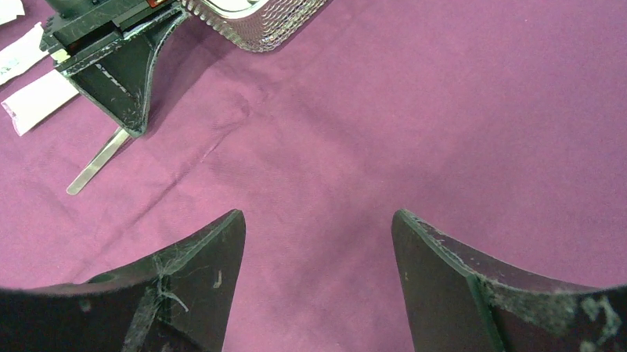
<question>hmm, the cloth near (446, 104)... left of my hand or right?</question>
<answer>right</answer>
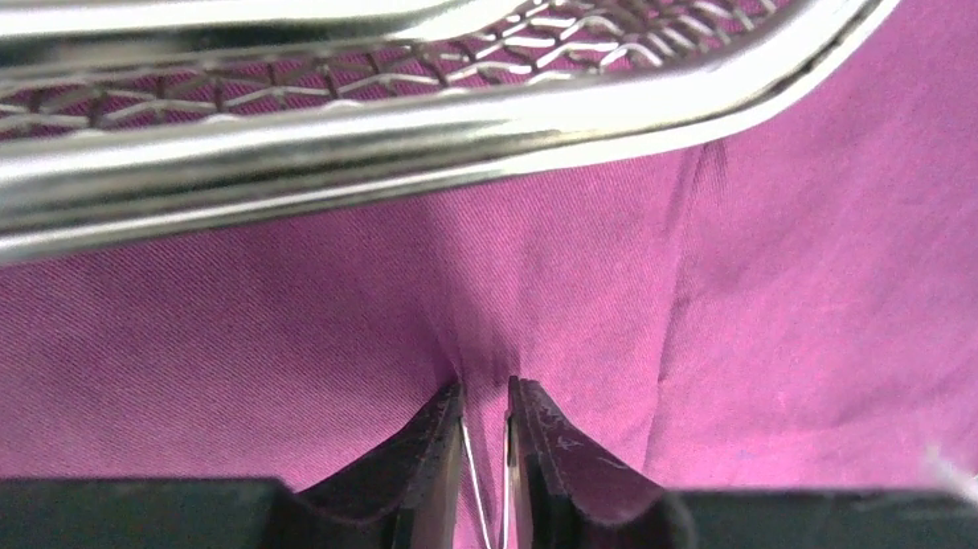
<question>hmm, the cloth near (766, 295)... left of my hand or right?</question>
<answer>right</answer>
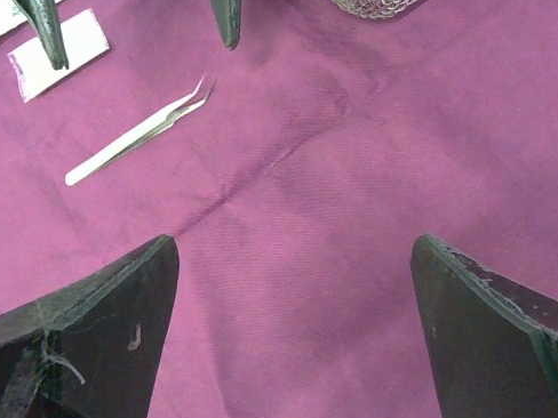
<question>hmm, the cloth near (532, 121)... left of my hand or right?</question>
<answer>right</answer>
